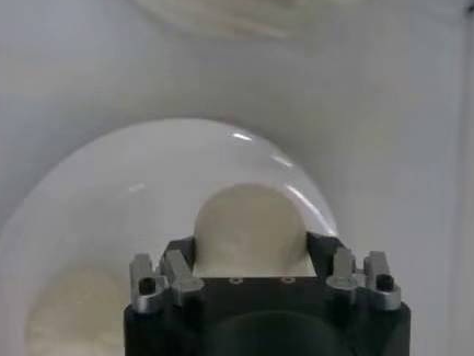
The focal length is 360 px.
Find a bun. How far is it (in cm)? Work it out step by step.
Position in the image: (249, 229)
Edges: (194, 231), (306, 229)
Size in pixels = sqrt((306 - 194)^2 + (231 - 229)^2) = 112 px
True size ≈ 7.2 cm
Depth = focal length * true size / size in pixels = 360 * 7.2 / 112 = 23.1 cm
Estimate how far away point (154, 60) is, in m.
0.330
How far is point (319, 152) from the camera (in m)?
0.376
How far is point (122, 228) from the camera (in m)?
0.311
